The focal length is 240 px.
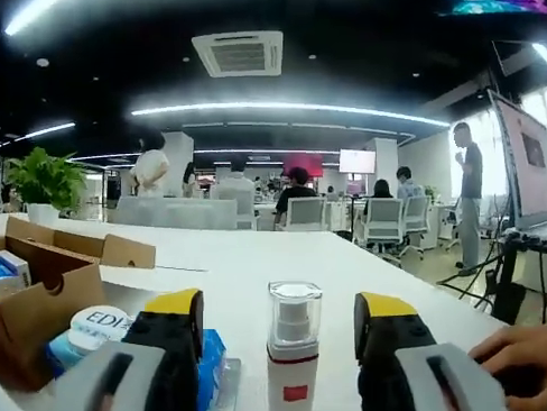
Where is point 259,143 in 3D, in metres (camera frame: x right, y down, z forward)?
(-0.286, -1.277, 4.739)

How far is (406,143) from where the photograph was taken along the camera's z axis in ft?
16.48

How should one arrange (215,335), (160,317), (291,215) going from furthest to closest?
(291,215), (215,335), (160,317)

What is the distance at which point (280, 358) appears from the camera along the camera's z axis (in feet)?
0.35

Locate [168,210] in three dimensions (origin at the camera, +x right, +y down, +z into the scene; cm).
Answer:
(-57.7, 3.4, 121.5)

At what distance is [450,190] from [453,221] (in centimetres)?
106.9

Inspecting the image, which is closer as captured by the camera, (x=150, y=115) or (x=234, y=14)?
(x=234, y=14)

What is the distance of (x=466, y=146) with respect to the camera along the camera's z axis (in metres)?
2.06

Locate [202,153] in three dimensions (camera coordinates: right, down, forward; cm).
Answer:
(-147.9, -107.2, 467.1)

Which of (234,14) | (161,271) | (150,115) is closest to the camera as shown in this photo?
(161,271)

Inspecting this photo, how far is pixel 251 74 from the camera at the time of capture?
2.74 m

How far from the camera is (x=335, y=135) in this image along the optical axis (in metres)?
4.84

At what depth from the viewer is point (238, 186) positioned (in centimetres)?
265.0

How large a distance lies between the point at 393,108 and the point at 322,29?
2480 millimetres

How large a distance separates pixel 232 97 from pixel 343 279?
3631 mm

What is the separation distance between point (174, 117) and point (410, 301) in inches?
186.89

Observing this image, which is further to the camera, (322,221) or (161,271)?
(322,221)

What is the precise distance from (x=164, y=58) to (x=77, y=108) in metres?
2.39

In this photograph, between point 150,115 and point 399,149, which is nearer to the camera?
point 150,115

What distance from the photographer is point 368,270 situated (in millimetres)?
505

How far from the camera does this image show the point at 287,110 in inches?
160.47

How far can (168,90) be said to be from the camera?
10.086ft

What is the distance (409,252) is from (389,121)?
2.65m
